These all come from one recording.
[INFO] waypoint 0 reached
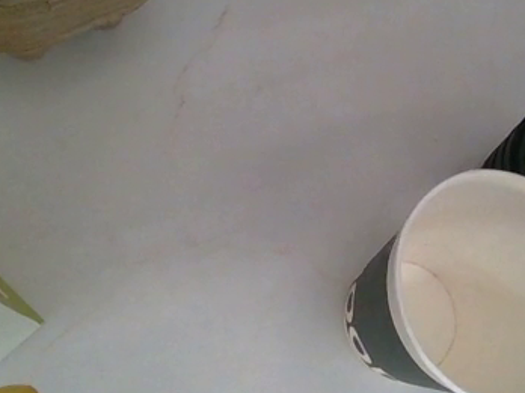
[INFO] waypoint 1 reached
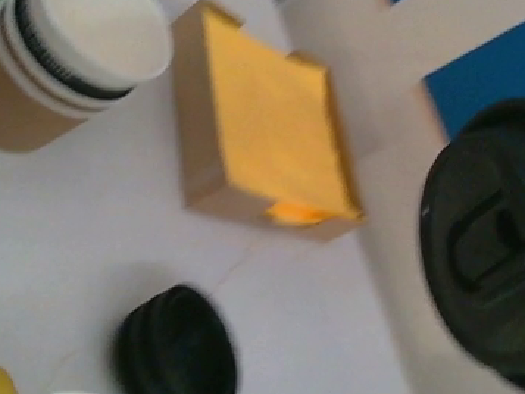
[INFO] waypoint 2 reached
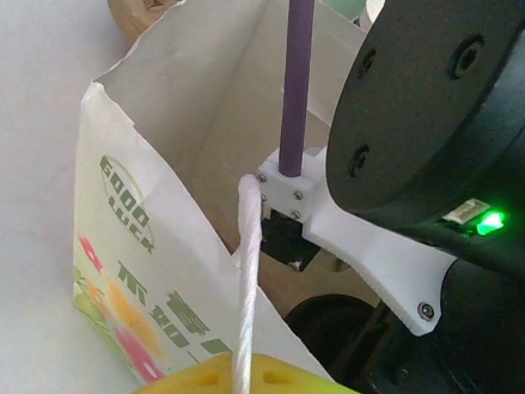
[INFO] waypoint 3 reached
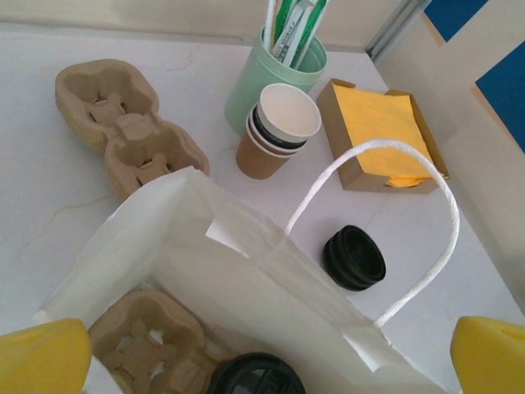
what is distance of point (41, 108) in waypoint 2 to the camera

42.4 centimeters

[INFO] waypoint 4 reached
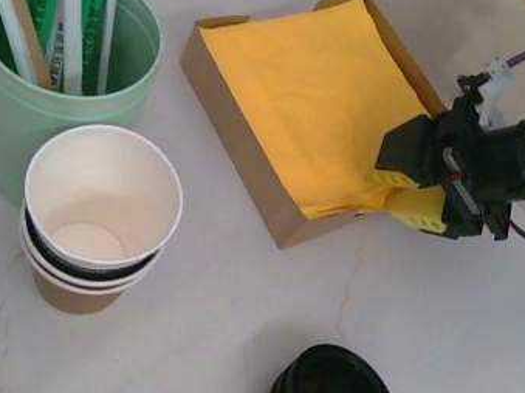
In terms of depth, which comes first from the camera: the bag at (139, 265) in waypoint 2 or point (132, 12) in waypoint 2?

The bag at (139, 265) in waypoint 2

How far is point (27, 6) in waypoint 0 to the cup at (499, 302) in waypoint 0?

23.8 centimeters

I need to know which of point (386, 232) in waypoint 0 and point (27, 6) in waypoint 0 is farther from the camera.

Point (386, 232) in waypoint 0

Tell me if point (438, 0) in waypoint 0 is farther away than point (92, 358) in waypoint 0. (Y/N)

Y

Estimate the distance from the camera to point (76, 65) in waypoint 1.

31.4 centimeters

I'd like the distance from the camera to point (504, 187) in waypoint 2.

7.0 centimeters

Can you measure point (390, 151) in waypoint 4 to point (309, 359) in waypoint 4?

17.3 centimeters

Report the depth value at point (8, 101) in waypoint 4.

34.9 centimeters

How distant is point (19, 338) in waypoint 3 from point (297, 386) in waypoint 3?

27.5 centimeters

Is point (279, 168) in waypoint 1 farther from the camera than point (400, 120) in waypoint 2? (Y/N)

Y

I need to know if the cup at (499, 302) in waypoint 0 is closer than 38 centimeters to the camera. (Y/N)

Y

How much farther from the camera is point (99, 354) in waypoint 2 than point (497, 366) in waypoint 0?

10.1 centimeters

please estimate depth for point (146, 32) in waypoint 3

64.8 centimeters

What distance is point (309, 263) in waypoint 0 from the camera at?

31.0 centimeters

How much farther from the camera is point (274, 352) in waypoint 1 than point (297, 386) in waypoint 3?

21.5 centimeters

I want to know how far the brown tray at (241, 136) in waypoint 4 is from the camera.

51.5 centimeters

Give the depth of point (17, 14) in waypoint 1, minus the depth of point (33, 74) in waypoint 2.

-12.0 centimeters

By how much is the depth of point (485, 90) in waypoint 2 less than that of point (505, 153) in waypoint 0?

23.0 centimeters

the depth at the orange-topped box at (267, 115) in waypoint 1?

59.2 centimeters

